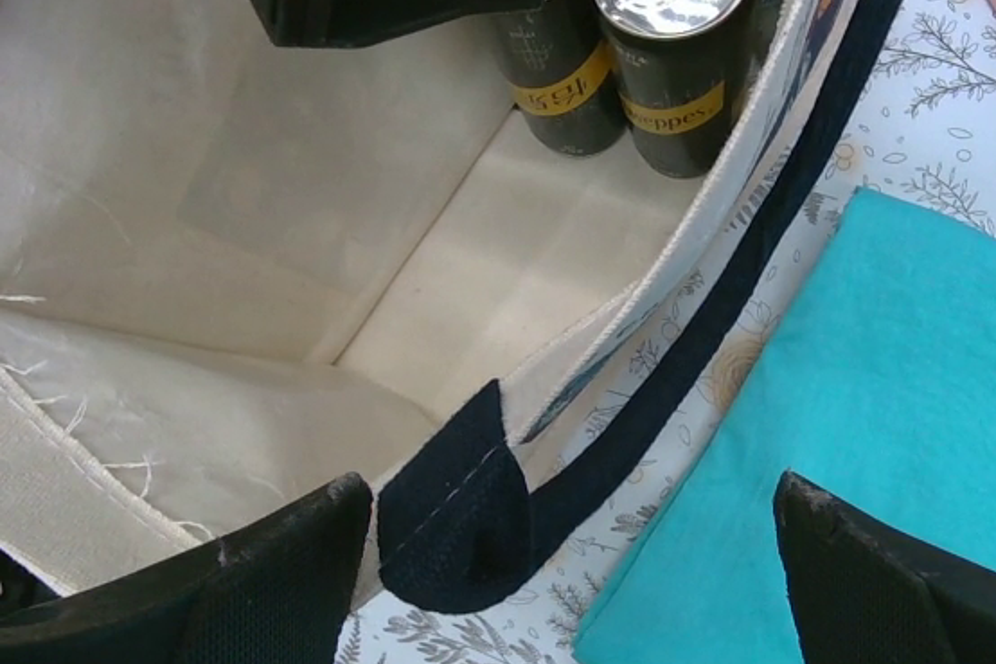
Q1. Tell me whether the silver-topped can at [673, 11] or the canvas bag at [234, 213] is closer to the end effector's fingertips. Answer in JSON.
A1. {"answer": "silver-topped can"}

